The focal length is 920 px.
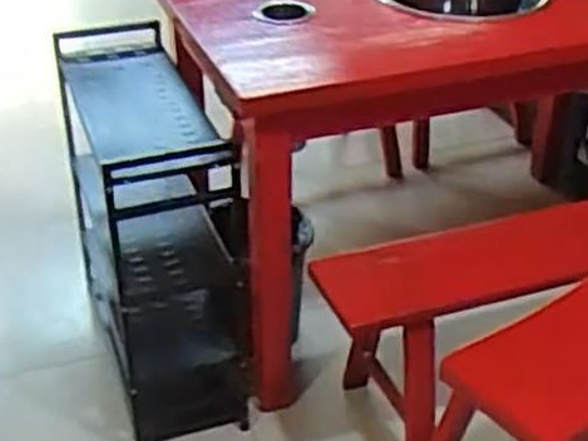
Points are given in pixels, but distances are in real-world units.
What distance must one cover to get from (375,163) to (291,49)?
1.018 m

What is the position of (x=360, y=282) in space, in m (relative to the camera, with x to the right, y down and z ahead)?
(0.117, 0.109, 1.621)

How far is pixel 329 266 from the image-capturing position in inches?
65.03

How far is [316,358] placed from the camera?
77.73 inches

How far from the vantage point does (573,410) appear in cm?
126.9

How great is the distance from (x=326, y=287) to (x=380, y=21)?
547 millimetres

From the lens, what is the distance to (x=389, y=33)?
66.44 inches

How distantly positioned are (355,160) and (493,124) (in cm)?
44.4

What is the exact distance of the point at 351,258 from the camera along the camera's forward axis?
1661mm

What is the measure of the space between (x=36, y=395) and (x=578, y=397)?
110.9 cm

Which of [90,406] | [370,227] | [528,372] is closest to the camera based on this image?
[528,372]

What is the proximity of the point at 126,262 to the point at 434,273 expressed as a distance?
55.4cm

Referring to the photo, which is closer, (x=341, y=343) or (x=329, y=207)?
(x=341, y=343)

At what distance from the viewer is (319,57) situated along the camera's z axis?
1648 mm

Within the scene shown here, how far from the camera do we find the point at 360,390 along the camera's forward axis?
6.156ft

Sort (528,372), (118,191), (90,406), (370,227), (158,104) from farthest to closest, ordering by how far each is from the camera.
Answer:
(370,227) > (90,406) > (158,104) > (118,191) > (528,372)

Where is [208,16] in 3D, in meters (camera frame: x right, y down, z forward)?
(-0.172, -0.410, 1.850)

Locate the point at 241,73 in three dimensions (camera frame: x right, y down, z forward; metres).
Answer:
(-0.090, -0.252, 1.571)

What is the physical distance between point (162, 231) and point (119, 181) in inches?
10.16

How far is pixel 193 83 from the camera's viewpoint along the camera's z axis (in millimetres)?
1779

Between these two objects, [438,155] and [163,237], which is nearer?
[163,237]

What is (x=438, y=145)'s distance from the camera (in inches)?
114.04

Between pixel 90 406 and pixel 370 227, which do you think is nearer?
pixel 90 406
